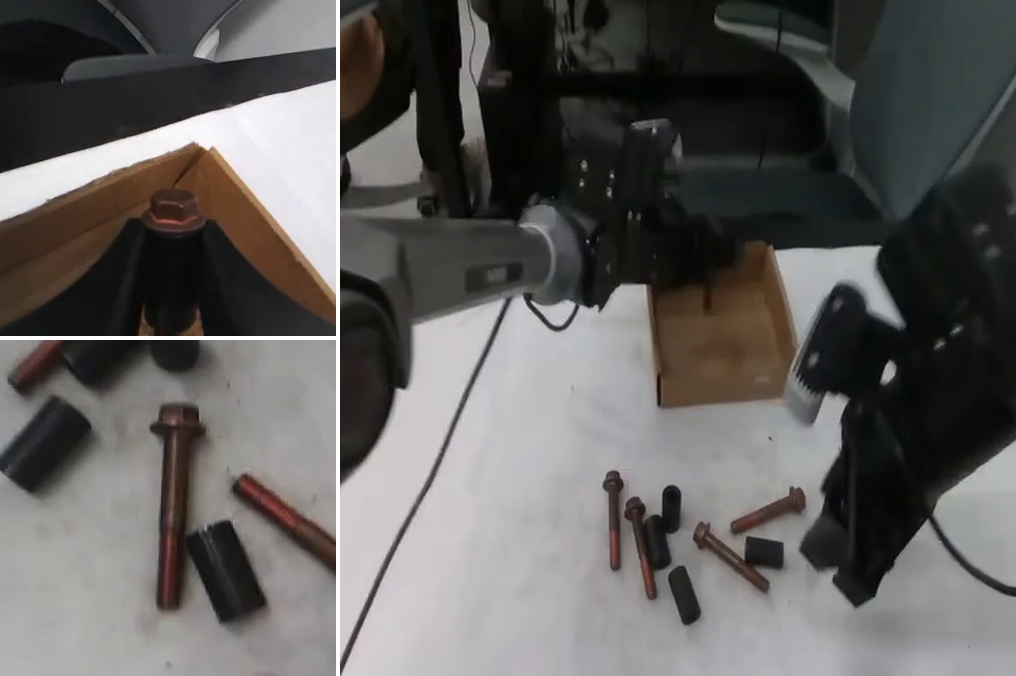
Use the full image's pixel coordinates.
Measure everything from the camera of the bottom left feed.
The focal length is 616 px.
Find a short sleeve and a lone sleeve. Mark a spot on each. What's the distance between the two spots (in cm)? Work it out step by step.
Short sleeve: pixel (227, 568), depth ≈ 20.9 cm
Lone sleeve: pixel (42, 443), depth ≈ 21.2 cm
Offset in the image plane ≈ 7.6 cm
Depth offset = 21.2 − 20.9 = 0.3 cm
Distance = √(offset in the image plane² + depth offset²) = √(7.6² + 0.3²) = 7.6 cm
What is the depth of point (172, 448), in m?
0.22
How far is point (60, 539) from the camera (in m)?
0.22
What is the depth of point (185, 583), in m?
0.22
